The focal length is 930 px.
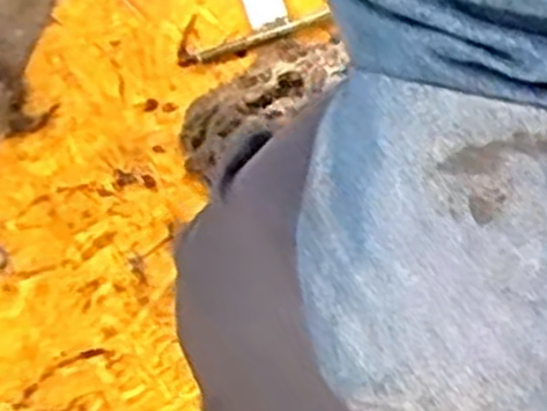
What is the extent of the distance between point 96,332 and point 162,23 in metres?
0.27

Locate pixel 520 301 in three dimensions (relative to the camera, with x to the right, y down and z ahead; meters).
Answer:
(0.050, 0.020, 0.184)

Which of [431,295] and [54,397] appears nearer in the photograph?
[431,295]

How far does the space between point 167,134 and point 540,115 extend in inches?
24.68

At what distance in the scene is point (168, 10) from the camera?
815mm

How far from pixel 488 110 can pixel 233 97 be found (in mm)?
587

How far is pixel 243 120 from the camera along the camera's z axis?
760mm

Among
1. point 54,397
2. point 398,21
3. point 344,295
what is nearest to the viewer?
point 398,21

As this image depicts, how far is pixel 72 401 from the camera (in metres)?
0.72

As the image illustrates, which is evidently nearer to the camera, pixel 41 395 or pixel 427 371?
pixel 427 371

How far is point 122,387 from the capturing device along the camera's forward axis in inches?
28.32

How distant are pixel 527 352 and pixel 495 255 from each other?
0.02 meters

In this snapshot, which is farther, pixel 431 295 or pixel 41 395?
pixel 41 395

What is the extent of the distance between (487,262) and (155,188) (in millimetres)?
609

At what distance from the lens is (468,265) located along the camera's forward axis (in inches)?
7.35

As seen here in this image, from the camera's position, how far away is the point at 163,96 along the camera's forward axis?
79.6cm

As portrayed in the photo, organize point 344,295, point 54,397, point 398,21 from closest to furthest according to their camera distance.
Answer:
point 398,21 < point 344,295 < point 54,397

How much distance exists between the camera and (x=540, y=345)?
185 mm

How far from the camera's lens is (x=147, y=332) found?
0.73 metres

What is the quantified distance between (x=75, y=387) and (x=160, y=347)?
0.221 ft

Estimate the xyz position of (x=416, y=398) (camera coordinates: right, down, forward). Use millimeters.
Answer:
(31, 41, 196)

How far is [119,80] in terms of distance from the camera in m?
0.81

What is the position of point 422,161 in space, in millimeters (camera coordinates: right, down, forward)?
(31, -9, 190)
